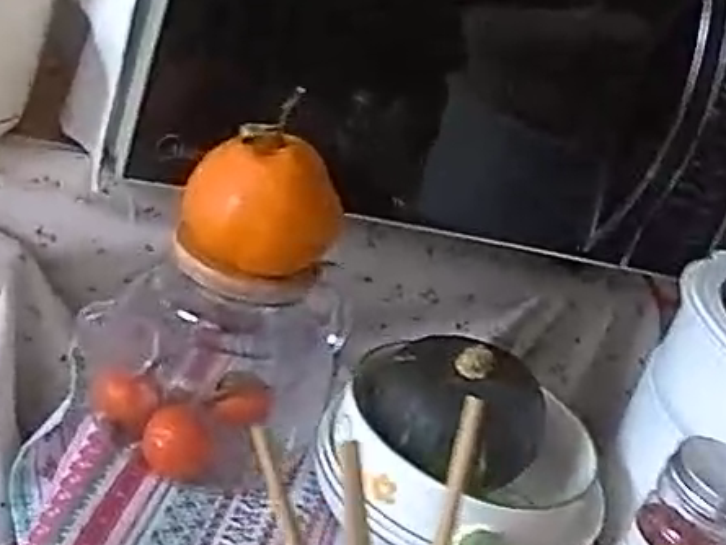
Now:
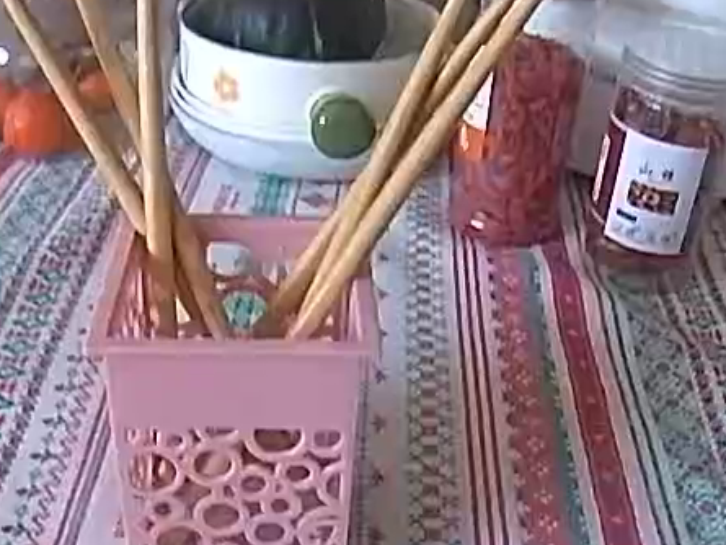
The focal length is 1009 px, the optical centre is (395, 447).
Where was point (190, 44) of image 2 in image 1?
[356, 428]
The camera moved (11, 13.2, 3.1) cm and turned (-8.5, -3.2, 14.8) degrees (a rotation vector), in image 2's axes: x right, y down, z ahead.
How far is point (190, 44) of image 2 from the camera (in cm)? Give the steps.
In image 1: (356, 428)
Lens distortion: too large to triangulate
Depth by eye ≈ 52.1 cm
